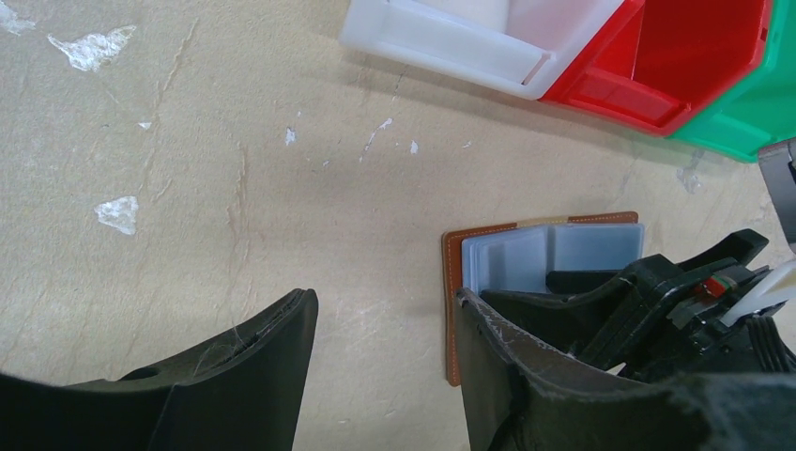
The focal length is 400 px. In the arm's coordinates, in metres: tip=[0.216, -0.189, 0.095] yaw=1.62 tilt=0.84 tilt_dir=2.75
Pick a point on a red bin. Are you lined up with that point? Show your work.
Red bin: pixel (672, 51)
Spot straight below the gripper: (324, 261)
Offset right in the picture ≈ 0.234 m
Offset up in the picture ≈ 0.137 m
Picture right, in the arm's axes = (cos(yaw), sin(yaw)) = (cos(1.62), sin(1.62)) = (-0.049, 0.999)
Picture up, in the arm's axes = (-sin(yaw), cos(yaw)) = (-0.999, -0.049)
Move = offset right × picture right + offset up × picture up = 0.234 × (-0.049, 0.999) + 0.137 × (-0.999, -0.049) = (-0.148, 0.227) m
Goal = tip + move = (0.216, -0.189) + (-0.148, 0.227) = (0.068, 0.038) m
Distance to move = √((-0.148)² + 0.227²) = 0.271 m
Lined up (within 0.02 m)? 0.271 ≥ 0.02, so no
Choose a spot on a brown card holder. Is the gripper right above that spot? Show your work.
Brown card holder: pixel (625, 216)
Spot straight below the gripper: (324, 261)
Offset right in the picture ≈ 0.238 m
Offset up in the picture ≈ 0.020 m
Picture right, in the arm's axes = (cos(yaw), sin(yaw)) = (cos(1.62), sin(1.62)) = (-0.049, 0.999)
Picture up, in the arm's axes = (-sin(yaw), cos(yaw)) = (-0.999, -0.049)
Move = offset right × picture right + offset up × picture up = 0.238 × (-0.049, 0.999) + 0.020 × (-0.999, -0.049) = (-0.032, 0.237) m
Goal = tip + move = (0.216, -0.189) + (-0.032, 0.237) = (0.184, 0.048) m
Distance to move = √((-0.032)² + 0.237²) = 0.239 m
Lined up (within 0.02 m)? 0.239 ≥ 0.02, so no
